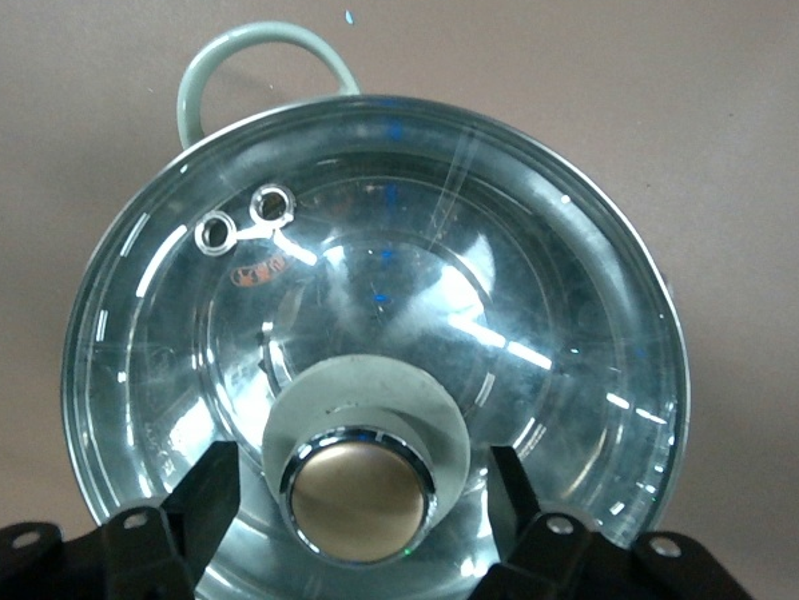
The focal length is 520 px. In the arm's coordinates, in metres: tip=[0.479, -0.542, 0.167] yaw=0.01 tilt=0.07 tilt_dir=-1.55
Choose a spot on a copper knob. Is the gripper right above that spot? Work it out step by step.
Copper knob: at (361, 499)
Where the gripper would land: (363, 480)
Error right in the image ≈ 0.001 m
Error up in the image ≈ 0.005 m (measured parallel to the ground, though from here the point appears below the landing spot)
Image right, in the arm's axes = (cos(yaw), sin(yaw)) = (cos(0.01), sin(0.01)) = (1.000, 0.010)
Image up, in the arm's axes = (-sin(yaw), cos(yaw)) = (-0.010, 1.000)
Move = error right × image right + error up × image up = 0.001 × (1.000, 0.010) + 0.005 × (-0.010, 1.000) = (0.001, 0.005) m
Goal = tip + move = (0.479, -0.542) + (0.001, 0.005) = (0.480, -0.537) m
Distance to move = √(0.001² + 0.005²) = 0.005 m
Lined up (within 0.02 m)? 0.005 < 0.02, so yes
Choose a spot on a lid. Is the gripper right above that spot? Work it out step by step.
Lid: at (392, 266)
Where the gripper would land: (363, 480)
Error right in the image ≈ 0.011 m
Error up in the image ≈ 0.057 m
Image right, in the arm's axes = (cos(yaw), sin(yaw)) = (cos(0.01), sin(0.01)) = (1.000, 0.010)
Image up, in the arm's axes = (-sin(yaw), cos(yaw)) = (-0.010, 1.000)
Move = error right × image right + error up × image up = 0.011 × (1.000, 0.010) + 0.057 × (-0.010, 1.000) = (0.010, 0.057) m
Goal = tip + move = (0.479, -0.542) + (0.010, 0.057) = (0.489, -0.485) m
Distance to move = √(0.010² + 0.057²) = 0.058 m
Lined up (within 0.02 m)? 0.058 ≥ 0.02, so no
